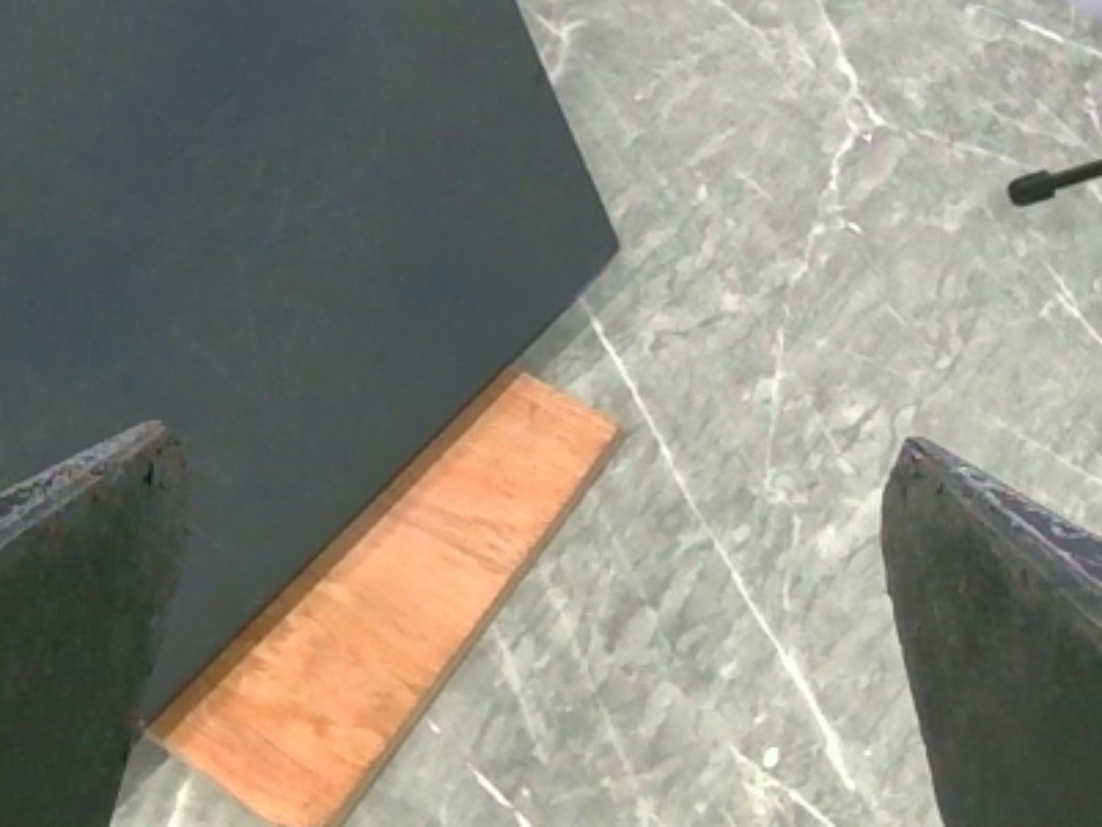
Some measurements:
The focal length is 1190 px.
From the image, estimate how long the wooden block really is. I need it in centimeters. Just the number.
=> 21.4
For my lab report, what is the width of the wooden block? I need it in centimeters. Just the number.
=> 7.2
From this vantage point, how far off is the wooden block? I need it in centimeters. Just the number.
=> 45.9
